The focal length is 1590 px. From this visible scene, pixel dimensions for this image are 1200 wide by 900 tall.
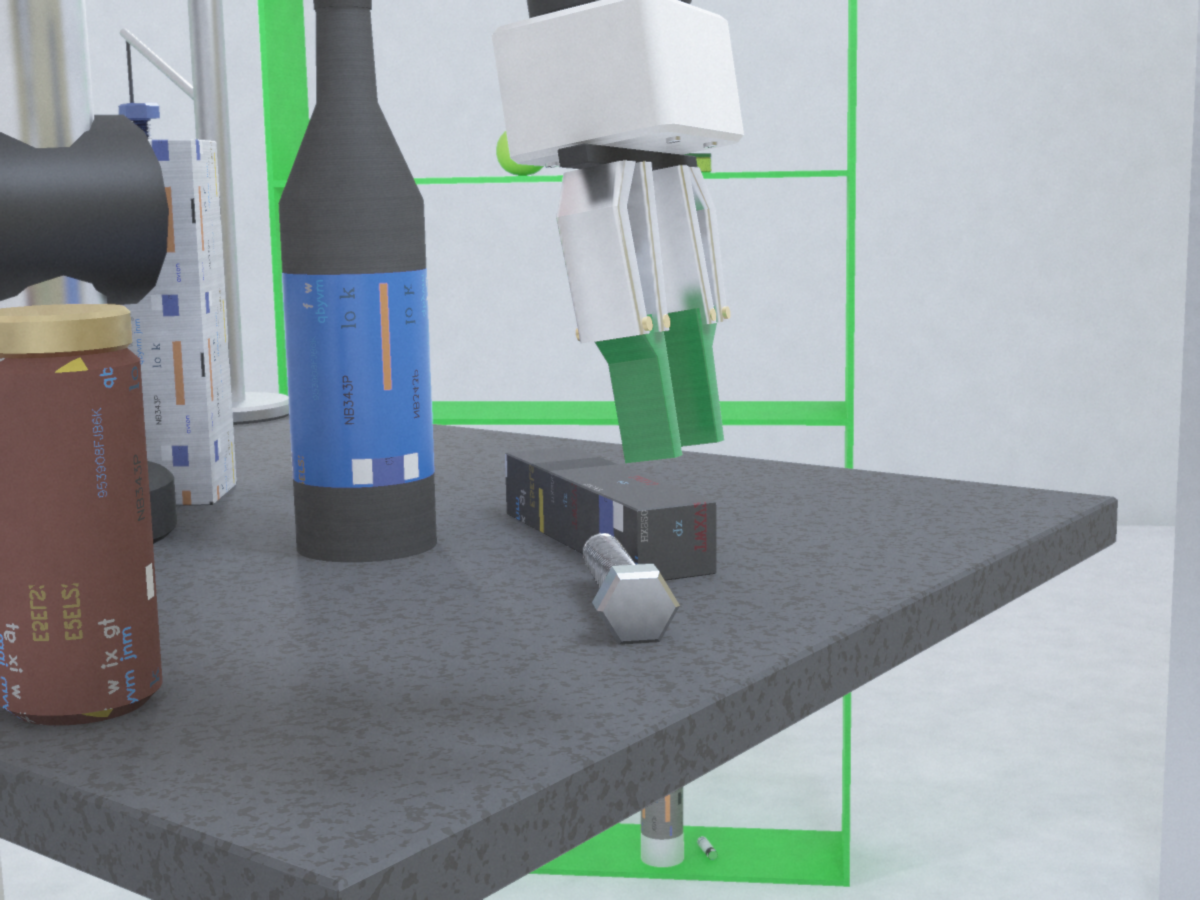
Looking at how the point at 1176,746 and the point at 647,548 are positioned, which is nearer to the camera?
the point at 647,548

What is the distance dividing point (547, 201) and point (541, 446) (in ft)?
10.48

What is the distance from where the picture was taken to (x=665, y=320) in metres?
0.51

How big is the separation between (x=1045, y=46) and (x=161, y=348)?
3533 millimetres

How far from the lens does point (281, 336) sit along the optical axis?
6.926 feet

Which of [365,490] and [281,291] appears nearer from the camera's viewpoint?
[365,490]

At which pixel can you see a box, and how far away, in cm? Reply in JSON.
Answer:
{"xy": [612, 507], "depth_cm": 79.5}

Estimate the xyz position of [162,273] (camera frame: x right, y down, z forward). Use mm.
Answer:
(-264, -107, 959)

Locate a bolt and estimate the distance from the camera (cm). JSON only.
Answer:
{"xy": [628, 593], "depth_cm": 67.2}

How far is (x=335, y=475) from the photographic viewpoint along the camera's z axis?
82.3 cm

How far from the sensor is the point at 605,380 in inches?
171.60

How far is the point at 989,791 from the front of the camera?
8.061 ft

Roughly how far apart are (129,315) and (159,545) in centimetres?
31.2

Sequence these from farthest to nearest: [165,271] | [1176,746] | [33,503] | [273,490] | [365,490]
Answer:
[1176,746], [273,490], [165,271], [365,490], [33,503]

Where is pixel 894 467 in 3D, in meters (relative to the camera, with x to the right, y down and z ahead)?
(0.797, 0.047, 4.296)

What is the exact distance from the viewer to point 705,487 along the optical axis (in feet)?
3.31

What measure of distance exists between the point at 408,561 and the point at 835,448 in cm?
355.6

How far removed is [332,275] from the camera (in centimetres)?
80.5

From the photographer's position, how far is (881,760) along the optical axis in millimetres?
2594
